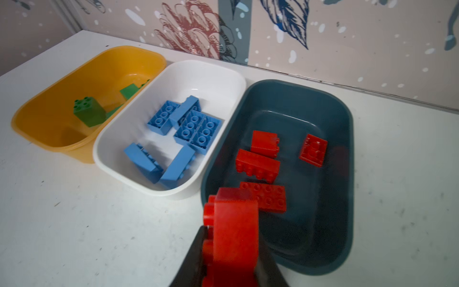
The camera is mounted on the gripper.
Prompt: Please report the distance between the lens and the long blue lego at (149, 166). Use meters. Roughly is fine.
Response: It's about 0.24 meters away.

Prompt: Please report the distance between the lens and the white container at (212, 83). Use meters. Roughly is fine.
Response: It's about 0.34 meters away.

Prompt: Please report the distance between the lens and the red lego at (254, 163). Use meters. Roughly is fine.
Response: It's about 0.23 meters away.

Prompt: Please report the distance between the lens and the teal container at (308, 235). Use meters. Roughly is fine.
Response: It's about 0.21 meters away.

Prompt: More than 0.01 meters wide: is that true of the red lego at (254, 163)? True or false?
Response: True

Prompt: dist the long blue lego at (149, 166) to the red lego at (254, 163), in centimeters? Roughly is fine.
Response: Best guess: 15 centimeters.

